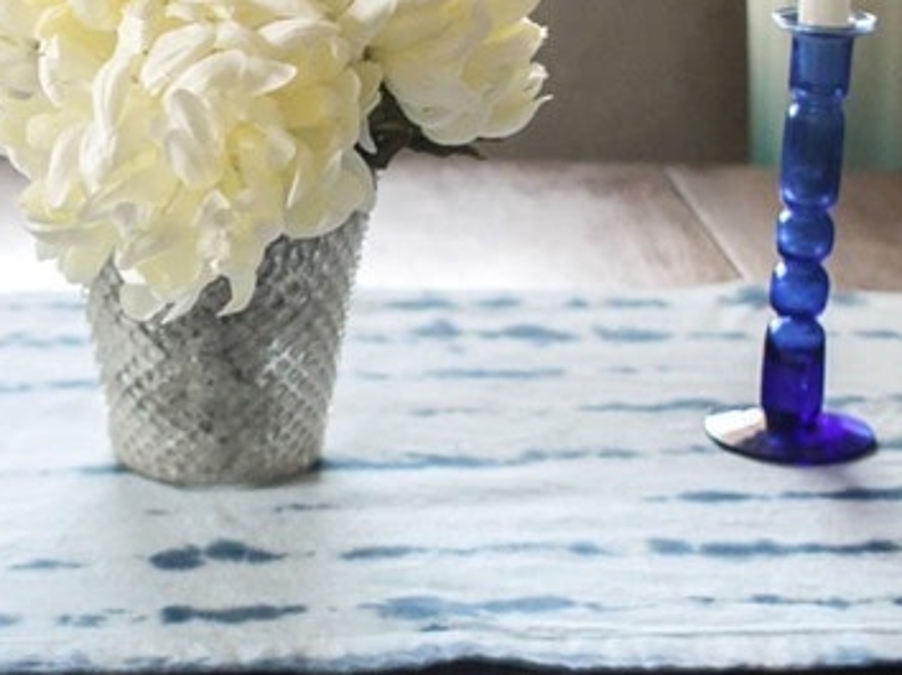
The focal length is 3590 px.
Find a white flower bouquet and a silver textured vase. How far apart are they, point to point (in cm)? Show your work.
White flower bouquet: pixel (184, 39), depth ~ 140.8 cm
Silver textured vase: pixel (230, 368), depth ~ 153.5 cm
Difference in the image plane ~ 13.7 cm
Depth difference = 153.5 - 140.8 = 12.7 cm
Total distance = sqrt(difference in the image plane**2 + depth difference**2) = sqrt(13.7**2 + 12.7**2) = 18.7 cm
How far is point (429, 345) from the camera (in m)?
1.746
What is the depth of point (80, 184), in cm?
144.0
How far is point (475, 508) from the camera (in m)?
1.538
